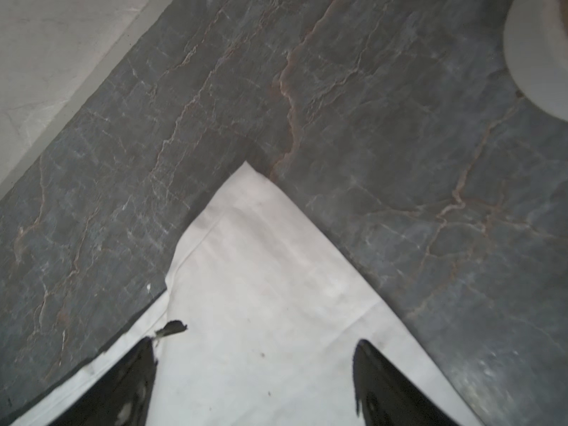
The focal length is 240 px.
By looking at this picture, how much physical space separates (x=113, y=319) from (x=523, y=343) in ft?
0.88

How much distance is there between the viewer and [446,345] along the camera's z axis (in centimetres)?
14.2

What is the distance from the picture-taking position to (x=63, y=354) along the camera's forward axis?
198 mm

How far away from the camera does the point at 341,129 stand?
0.15 meters

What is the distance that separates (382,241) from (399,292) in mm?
29

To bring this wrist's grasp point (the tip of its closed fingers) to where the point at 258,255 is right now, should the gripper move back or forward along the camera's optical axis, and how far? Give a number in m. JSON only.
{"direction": "forward", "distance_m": 0.068}

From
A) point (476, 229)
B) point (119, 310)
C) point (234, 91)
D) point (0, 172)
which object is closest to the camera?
point (476, 229)

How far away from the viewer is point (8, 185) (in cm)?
21.1

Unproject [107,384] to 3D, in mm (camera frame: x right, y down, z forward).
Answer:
(-51, 46, 63)

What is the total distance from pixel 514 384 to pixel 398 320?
0.06m

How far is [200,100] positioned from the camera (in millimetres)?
168

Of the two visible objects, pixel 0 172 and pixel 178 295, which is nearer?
pixel 178 295

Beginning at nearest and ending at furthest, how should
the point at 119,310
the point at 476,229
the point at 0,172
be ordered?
the point at 476,229 < the point at 119,310 < the point at 0,172

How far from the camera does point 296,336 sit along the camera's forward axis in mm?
157

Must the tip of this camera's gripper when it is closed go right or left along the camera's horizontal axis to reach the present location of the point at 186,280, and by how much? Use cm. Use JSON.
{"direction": "left", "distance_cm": 6.1}

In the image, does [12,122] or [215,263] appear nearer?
[215,263]

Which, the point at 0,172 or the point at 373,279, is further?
the point at 0,172

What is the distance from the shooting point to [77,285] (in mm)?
194

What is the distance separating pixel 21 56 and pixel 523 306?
0.37m

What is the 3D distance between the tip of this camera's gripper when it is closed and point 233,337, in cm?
8.2

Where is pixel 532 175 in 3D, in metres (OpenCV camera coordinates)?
(0.121, -0.017, 0.134)

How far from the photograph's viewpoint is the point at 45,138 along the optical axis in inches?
7.91

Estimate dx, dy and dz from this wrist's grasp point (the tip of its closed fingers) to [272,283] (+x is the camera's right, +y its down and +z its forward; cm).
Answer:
(0.4, -0.6, 6.6)

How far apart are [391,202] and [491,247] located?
0.05m

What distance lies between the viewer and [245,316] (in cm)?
16.3

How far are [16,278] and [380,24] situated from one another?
1.215ft

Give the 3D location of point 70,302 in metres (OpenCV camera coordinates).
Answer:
(-0.195, 0.077, 0.196)
